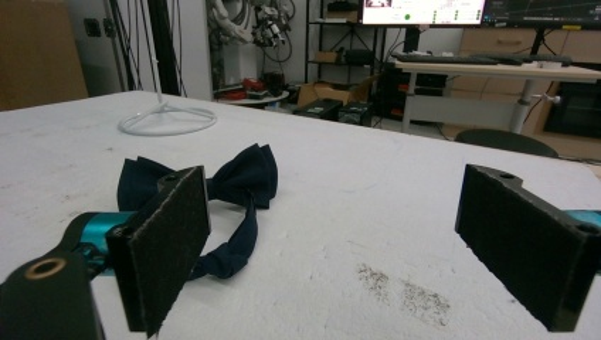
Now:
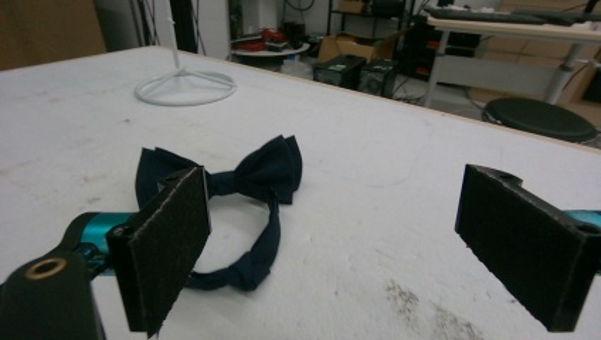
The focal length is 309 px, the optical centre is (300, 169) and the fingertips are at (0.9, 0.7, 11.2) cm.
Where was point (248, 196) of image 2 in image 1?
[227, 201]
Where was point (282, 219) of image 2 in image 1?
[259, 220]
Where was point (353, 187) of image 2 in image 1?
[327, 193]
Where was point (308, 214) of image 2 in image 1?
[284, 216]
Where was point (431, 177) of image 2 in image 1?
[400, 183]
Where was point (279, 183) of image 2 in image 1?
[256, 189]
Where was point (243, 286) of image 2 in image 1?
[221, 273]
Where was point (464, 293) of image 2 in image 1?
[431, 271]
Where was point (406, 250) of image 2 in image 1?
[376, 239]
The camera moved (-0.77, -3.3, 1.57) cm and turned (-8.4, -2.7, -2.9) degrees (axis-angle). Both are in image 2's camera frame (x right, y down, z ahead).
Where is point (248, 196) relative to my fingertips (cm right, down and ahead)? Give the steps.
In image 1: (227, 201)
Lens distortion: small
Without the rotation = (227, 201) rotated by (8.4, 2.7, 2.9) degrees = (242, 152)
Disparity in y = 152 - 196 = -44 px
Pixels from centre = 152 - 169 = -17 px
Depth = (focal length * move down - pixels from centre * move ahead) / disparity = (309 * (-3.3) - (-17) * 1.57) / (-44) = (-1019.7 - (-26.69)) / (-44) = -993.01 / (-44) = 22.6 cm
Right of the camera = (x - centre x) * depth / focal length = (248 - 300) * 22.6 / 309 = -3.8 cm
Down from the camera = (y - centre y) * depth / focal length = (196 - 169) * 22.6 / 309 = 2.0 cm
Offset = (right, down, depth) - fingertips = (-3.8, 2.0, 22.6) - (0.9, 0.7, 11.2) = (-4.7, 1.3, 11.4) cm
Between the fingers? no
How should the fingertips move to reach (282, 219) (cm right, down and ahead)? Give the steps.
In image 1: (259, 220)
Lens distortion: small
Without the rotation = (259, 220) rotated by (8.4, 2.7, 2.9) degrees = (273, 172)
Disparity in y = 172 - 219 = -47 px
Pixels from centre = 172 - 169 = 3 px
Depth = (focal length * move down - pixels from centre * move ahead) / disparity = (309 * (-3.3) - 3 * 1.57) / (-47) = (-1019.7 - 4.71) / (-47) = -1024.41 / (-47) = 21.8 cm
Right of the camera = (x - centre x) * depth / focal length = (282 - 300) * 21.8 / 309 = -1.3 cm
Down from the camera = (y - centre y) * depth / focal length = (219 - 169) * 21.8 / 309 = 3.5 cm
Offset = (right, down, depth) - fingertips = (-1.3, 3.5, 21.8) - (0.9, 0.7, 11.2) = (-2.2, 2.8, 10.6) cm
Between the fingers? no
